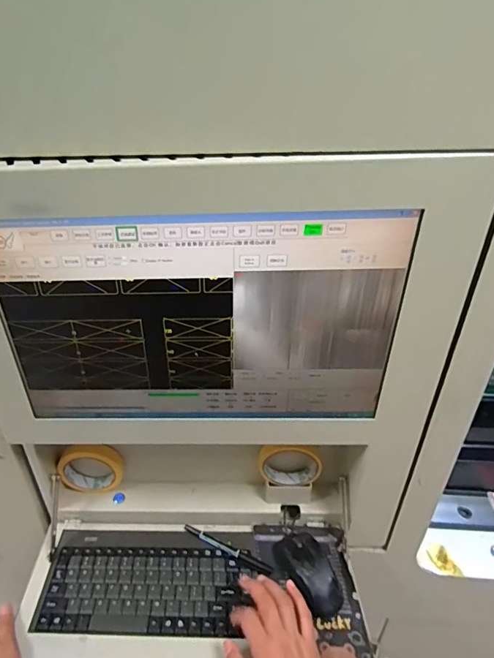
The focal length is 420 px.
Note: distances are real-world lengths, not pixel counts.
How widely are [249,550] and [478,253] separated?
49.5 centimetres

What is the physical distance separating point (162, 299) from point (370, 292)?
0.675 feet

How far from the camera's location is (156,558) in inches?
24.01

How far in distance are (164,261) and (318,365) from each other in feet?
0.668

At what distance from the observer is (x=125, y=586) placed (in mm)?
578

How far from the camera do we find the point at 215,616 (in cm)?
55.9

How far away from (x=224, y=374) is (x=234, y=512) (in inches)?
11.49

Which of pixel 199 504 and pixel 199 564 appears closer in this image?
pixel 199 564

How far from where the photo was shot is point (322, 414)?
515mm

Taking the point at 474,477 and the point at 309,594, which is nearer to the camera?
the point at 309,594

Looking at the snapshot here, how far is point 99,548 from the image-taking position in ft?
2.029

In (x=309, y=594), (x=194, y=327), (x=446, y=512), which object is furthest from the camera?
(x=446, y=512)

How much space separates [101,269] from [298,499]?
46.5 centimetres

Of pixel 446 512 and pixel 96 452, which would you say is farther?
pixel 446 512

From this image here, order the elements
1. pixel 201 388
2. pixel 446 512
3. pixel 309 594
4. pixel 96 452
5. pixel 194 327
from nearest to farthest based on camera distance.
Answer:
1. pixel 194 327
2. pixel 201 388
3. pixel 309 594
4. pixel 96 452
5. pixel 446 512

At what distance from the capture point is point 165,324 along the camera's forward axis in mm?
437

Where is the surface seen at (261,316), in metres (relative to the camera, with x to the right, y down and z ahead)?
(0.013, -0.015, 0.437)

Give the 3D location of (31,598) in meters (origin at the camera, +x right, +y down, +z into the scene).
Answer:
(-0.286, 0.353, 0.552)

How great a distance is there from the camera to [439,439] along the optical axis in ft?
1.776

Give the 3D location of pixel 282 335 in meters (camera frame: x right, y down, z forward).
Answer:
(0.035, 0.005, 0.452)

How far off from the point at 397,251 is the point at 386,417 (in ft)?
0.691

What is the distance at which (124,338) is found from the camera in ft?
1.459

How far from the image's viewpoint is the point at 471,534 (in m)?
0.763
